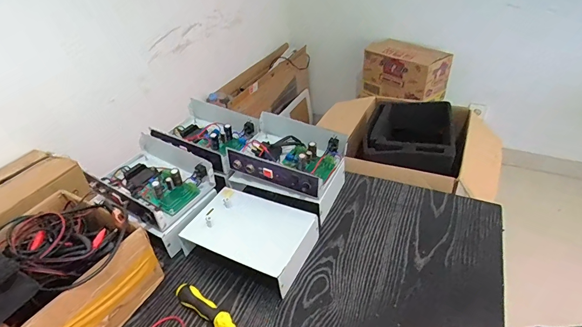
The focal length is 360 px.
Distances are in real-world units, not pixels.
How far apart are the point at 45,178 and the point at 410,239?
858mm

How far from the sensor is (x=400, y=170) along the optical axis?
806 millimetres

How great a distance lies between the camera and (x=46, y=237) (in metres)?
0.541

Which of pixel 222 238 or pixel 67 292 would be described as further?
pixel 222 238

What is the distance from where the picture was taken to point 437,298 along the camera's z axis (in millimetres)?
569

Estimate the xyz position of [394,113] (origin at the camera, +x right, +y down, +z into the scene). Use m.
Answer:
(0.305, -0.149, 1.048)

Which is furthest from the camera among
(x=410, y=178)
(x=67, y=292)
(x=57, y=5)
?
(x=57, y=5)

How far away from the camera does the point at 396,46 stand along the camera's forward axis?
1821 millimetres

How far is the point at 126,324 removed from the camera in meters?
0.560

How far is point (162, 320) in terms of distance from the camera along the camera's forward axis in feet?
1.826

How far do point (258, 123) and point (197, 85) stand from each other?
96.1 cm

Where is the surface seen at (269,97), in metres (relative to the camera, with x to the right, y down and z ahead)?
(-0.114, -0.350, 1.896)

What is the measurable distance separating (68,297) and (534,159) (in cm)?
224.2

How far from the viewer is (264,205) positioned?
66.5cm

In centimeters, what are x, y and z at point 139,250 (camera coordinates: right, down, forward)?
(-23.2, 13.2, 54.1)

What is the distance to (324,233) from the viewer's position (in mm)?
680

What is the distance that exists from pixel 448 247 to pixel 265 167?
1.184 ft

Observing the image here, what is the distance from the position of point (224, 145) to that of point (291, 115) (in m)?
1.441

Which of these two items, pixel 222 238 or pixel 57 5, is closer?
pixel 222 238

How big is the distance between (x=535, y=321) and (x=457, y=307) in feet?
6.659

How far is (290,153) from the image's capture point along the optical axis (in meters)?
0.728

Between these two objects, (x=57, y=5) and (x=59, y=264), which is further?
(x=57, y=5)

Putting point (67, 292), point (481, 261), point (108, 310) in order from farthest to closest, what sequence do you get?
point (481, 261) → point (108, 310) → point (67, 292)
